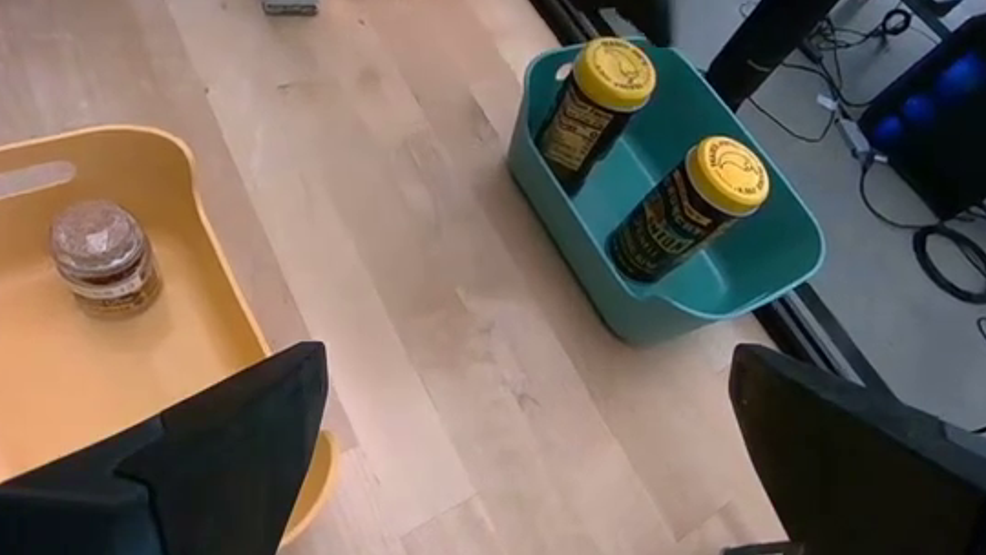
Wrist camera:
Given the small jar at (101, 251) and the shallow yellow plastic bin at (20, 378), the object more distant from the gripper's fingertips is the shallow yellow plastic bin.
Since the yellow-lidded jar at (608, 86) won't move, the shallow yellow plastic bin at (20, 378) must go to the right in the image to meet it.
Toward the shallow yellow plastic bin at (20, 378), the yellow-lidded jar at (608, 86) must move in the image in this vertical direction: down.
